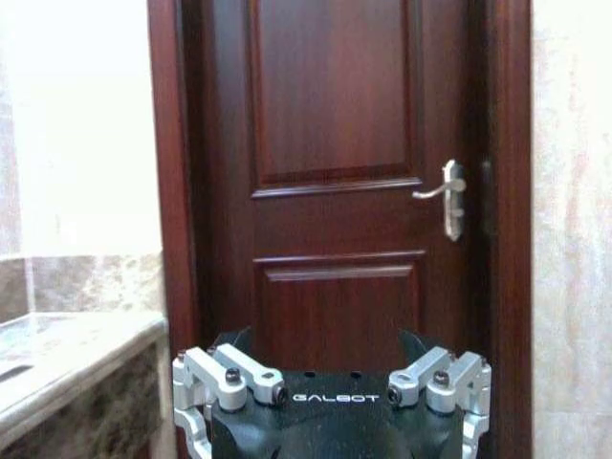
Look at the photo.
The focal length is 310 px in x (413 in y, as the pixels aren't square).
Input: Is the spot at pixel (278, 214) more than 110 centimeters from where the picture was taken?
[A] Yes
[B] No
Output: [B] No
